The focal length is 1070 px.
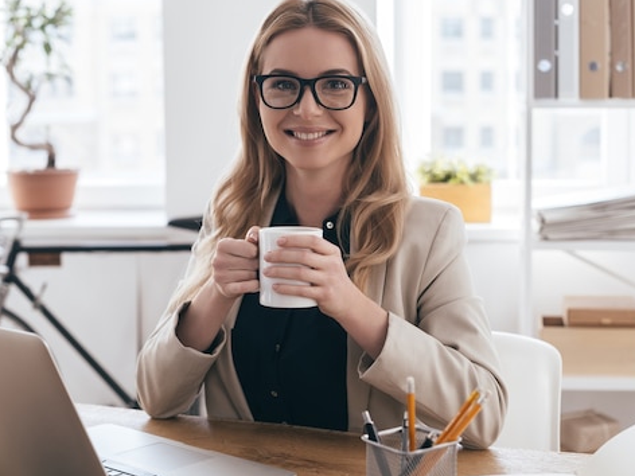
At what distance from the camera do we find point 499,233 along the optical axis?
3228mm

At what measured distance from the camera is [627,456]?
123 centimetres

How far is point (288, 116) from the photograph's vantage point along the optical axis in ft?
5.52

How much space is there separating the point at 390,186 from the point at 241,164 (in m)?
0.28

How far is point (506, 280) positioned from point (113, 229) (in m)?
1.23

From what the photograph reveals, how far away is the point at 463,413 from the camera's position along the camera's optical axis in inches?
42.8

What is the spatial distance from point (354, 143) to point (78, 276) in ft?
6.49

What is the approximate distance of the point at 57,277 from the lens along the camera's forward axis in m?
3.48

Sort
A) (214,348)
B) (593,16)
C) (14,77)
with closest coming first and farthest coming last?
(214,348) → (593,16) → (14,77)

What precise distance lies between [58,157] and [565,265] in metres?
1.77

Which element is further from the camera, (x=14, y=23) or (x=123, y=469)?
(x=14, y=23)

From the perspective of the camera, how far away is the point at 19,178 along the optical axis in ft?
11.4

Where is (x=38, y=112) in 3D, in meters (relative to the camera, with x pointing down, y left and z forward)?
(-0.44, 0.97, 3.73)

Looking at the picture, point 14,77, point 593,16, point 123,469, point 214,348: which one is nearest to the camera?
point 123,469

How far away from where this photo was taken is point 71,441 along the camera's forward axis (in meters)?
1.10

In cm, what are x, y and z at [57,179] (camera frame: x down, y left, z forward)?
(-19, 85, 348)

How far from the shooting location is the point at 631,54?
2.83 meters

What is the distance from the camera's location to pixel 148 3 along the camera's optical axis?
3.67 m

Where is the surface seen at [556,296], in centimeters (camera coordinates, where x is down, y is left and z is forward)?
(18, -73, 330)

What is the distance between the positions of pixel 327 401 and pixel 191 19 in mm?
1843

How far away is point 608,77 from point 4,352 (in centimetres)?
211

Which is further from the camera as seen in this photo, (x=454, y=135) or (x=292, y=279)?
(x=454, y=135)

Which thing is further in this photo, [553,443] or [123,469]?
[553,443]
